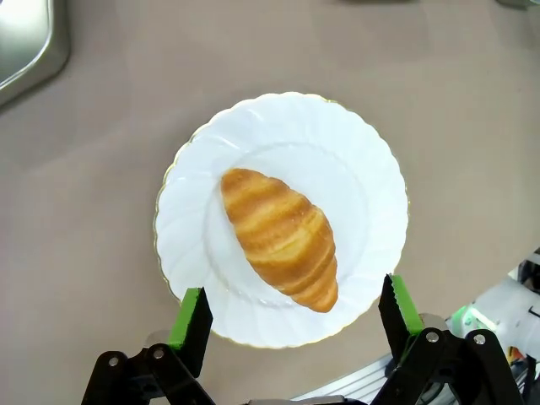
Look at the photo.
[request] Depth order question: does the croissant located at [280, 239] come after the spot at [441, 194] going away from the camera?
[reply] no
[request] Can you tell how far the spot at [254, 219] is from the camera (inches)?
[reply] about 8.7 in
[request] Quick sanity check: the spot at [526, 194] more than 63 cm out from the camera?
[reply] no
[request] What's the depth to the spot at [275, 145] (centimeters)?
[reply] about 23.7 cm
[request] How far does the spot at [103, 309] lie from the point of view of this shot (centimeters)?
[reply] about 24.3 cm
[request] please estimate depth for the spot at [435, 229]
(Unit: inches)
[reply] about 12.0 in
